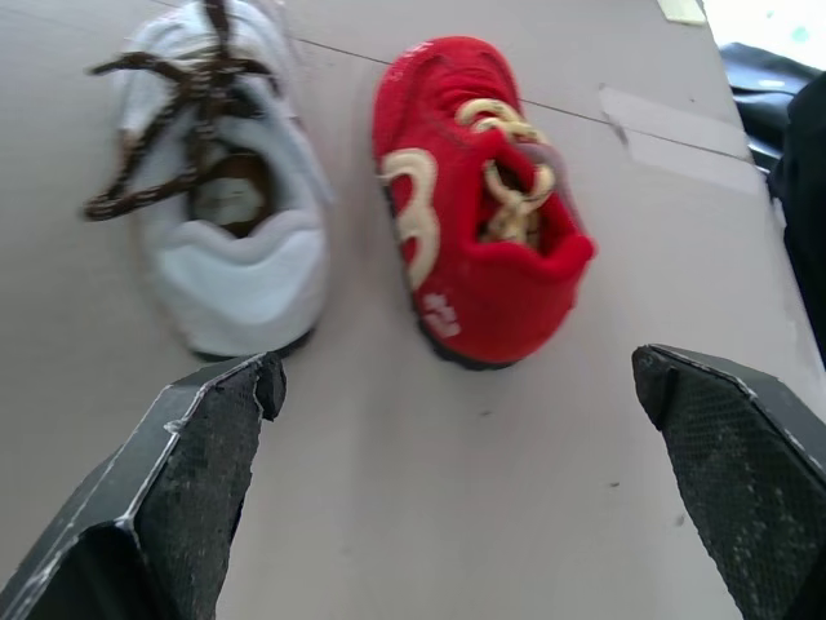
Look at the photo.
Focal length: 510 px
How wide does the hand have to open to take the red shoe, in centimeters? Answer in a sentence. My estimate is 7.2 centimetres.
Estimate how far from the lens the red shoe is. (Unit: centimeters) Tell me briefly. About 17.2 centimetres from the camera.
